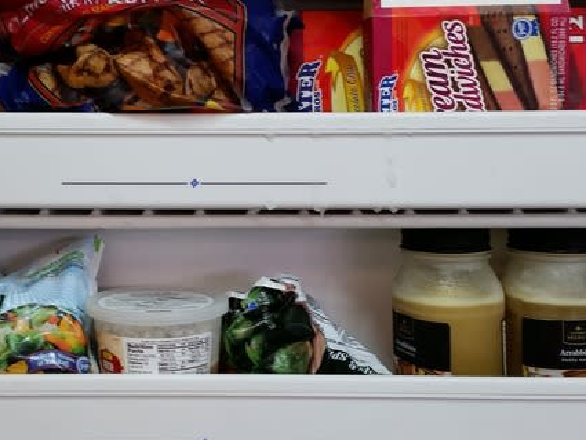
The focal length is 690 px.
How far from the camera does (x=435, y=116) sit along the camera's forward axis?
0.74 meters

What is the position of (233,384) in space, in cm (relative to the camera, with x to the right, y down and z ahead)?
(-6, 18, 74)

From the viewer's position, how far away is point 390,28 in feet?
2.47

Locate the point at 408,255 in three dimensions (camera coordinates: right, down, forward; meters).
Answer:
(0.14, 0.04, 0.85)

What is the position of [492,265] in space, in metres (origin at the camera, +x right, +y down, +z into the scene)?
(0.25, 0.06, 0.93)

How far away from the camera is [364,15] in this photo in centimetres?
78

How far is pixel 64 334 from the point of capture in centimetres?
76

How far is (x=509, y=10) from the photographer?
76 cm

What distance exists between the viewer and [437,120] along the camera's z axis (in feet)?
2.44

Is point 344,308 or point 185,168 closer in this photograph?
point 185,168

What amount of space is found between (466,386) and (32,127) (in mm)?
538

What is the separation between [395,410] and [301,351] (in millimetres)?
116

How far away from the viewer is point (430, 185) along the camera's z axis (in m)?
0.75

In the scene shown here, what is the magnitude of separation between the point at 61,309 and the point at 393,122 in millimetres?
423

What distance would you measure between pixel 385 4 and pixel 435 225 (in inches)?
9.6

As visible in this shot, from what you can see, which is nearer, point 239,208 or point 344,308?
point 239,208

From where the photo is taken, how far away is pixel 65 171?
2.32ft

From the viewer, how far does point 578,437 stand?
790mm

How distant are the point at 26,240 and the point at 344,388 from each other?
0.45 m

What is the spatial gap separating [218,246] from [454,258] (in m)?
0.29
